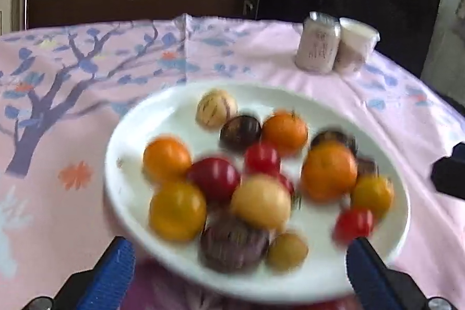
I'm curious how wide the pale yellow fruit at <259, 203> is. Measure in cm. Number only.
4.2
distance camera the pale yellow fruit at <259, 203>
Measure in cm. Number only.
21.4
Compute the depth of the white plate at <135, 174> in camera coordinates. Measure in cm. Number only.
24.8
